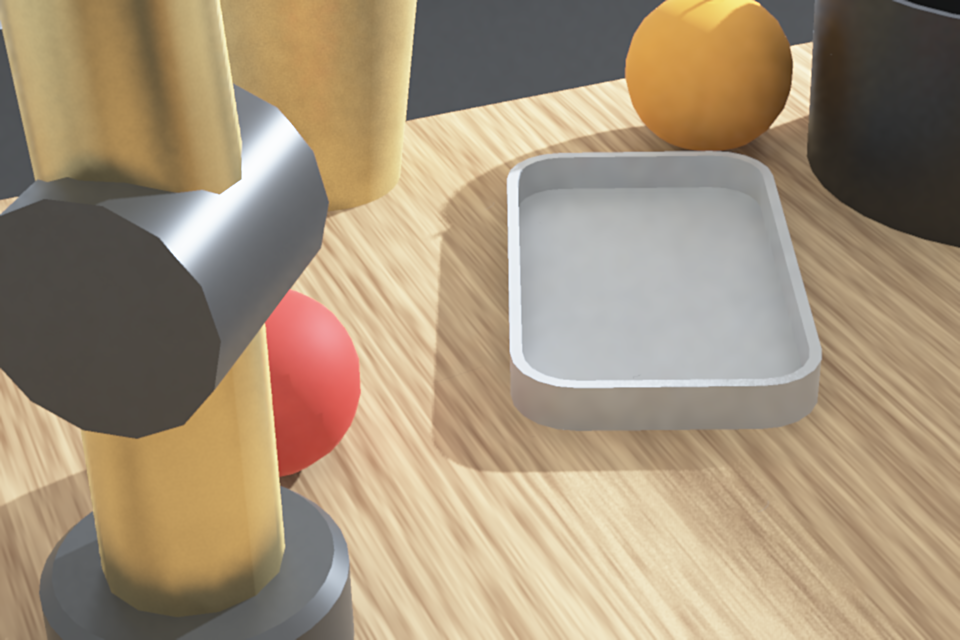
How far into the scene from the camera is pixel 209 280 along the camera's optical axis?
1.406ft

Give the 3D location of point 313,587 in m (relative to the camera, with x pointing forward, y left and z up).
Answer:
(0.508, 0.045, -0.073)

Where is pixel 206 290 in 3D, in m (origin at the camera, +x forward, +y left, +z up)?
(0.427, 0.063, 0.007)

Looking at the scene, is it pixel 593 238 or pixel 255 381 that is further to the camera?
pixel 593 238

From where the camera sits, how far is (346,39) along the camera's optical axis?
28.34 inches

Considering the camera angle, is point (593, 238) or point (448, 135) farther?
point (448, 135)

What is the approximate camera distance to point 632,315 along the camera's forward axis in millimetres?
687

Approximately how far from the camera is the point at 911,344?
0.673 metres

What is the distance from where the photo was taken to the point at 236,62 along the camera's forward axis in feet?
2.420

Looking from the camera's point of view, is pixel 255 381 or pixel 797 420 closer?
pixel 255 381

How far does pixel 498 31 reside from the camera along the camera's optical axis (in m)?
3.224

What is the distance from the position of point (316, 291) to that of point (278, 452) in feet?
0.455

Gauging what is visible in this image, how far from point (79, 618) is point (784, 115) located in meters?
0.451

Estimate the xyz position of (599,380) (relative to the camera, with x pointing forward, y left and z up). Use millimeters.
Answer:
(651, -42, -21)

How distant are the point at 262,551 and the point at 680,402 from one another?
0.583ft

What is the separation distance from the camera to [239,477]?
19.07 inches

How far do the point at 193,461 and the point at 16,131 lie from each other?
2.549m

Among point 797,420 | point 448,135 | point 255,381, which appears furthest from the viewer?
point 448,135

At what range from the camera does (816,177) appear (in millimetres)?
785

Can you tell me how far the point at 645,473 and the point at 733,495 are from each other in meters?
0.030

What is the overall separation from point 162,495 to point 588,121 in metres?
0.403

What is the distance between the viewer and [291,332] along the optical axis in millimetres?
582

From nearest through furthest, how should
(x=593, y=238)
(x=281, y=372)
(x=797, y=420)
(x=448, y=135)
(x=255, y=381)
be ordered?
(x=255, y=381)
(x=281, y=372)
(x=797, y=420)
(x=593, y=238)
(x=448, y=135)
